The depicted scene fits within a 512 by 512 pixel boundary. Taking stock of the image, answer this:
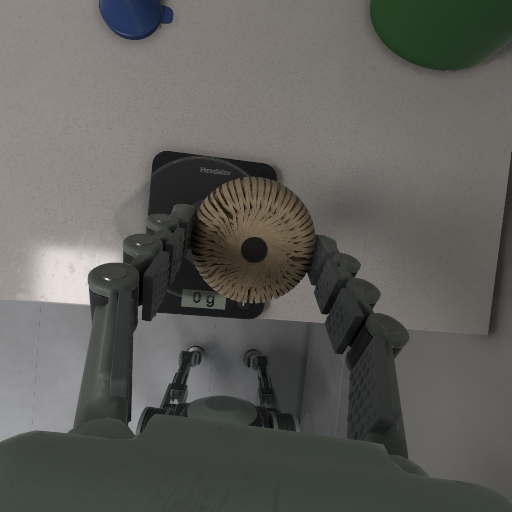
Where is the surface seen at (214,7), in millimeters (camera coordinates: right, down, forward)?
(-58, -345, 372)

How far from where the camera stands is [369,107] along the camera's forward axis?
1.306 ft

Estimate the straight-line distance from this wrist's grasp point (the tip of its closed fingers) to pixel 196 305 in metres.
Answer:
0.244

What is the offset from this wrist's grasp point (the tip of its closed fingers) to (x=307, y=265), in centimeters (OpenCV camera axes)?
(3.0, 0.9, 0.1)

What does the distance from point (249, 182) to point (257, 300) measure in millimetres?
66

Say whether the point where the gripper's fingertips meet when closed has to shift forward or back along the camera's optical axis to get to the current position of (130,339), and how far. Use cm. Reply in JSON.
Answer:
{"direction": "back", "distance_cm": 7.7}

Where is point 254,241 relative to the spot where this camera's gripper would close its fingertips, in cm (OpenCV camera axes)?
(0.0, -0.4, -0.7)

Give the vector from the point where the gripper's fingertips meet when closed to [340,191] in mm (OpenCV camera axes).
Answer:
(128, -93, 250)

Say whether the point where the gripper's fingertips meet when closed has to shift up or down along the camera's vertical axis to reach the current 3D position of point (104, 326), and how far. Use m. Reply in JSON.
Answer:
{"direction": "down", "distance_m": 0.023}

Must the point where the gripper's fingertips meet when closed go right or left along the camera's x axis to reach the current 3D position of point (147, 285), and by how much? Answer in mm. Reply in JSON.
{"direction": "left", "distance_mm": 37}

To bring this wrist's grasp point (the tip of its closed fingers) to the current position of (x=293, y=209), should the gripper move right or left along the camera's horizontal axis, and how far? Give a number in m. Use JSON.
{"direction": "right", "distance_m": 0.021}

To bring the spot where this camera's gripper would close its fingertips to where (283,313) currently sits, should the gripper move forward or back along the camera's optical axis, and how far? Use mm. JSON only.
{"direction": "forward", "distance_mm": 250}

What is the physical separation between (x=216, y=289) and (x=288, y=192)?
67mm

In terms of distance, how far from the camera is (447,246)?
1.375ft

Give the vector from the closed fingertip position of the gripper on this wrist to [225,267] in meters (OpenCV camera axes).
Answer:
(-0.015, 0.010, -0.004)

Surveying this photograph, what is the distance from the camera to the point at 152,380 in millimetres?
1287

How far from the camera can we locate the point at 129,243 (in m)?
0.104

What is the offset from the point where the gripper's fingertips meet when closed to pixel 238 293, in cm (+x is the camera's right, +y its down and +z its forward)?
(-0.9, 2.5, 0.0)

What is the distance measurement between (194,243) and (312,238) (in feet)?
0.211

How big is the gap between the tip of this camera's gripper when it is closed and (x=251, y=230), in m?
0.014
